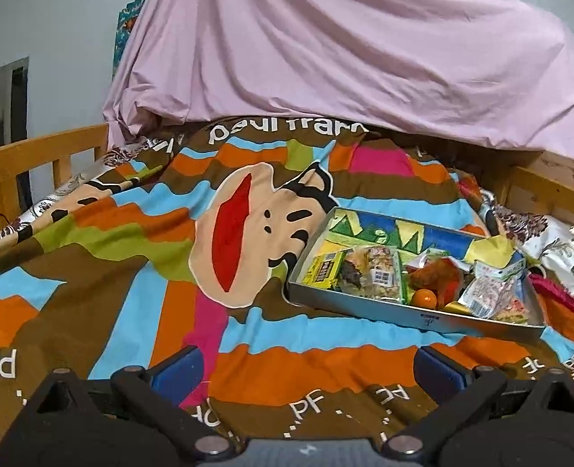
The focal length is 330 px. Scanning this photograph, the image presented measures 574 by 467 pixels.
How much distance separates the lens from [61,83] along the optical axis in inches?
39.22

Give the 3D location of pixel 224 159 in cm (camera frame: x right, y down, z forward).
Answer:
(-12.4, -14.7, 63.1)

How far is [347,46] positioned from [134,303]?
781 millimetres

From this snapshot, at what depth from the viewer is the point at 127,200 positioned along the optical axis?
0.49m

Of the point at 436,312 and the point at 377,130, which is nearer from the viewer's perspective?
the point at 436,312

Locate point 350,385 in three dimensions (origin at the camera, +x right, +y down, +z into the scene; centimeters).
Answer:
(5.9, 14.1, 27.9)

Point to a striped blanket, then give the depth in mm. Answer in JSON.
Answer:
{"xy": [84, 271], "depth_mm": 302}

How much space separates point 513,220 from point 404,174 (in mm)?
273

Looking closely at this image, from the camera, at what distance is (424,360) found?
0.373 ft

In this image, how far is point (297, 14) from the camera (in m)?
0.78

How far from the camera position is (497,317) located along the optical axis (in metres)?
0.36

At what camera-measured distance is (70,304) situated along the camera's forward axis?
0.840ft

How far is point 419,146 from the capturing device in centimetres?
79.9

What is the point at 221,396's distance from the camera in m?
0.24

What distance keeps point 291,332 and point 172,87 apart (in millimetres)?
761

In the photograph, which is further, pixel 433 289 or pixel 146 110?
pixel 146 110

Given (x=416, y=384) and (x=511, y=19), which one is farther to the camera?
(x=511, y=19)

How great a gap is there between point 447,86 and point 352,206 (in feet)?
1.35
